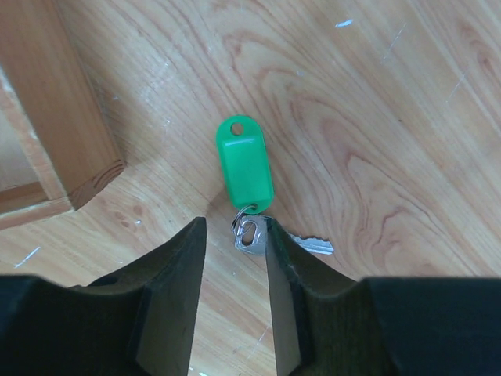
the green key tag z distance from camera - 14.0 cm
length of the green key tag - 4.9 cm
the green key tag real width - 2.2 cm
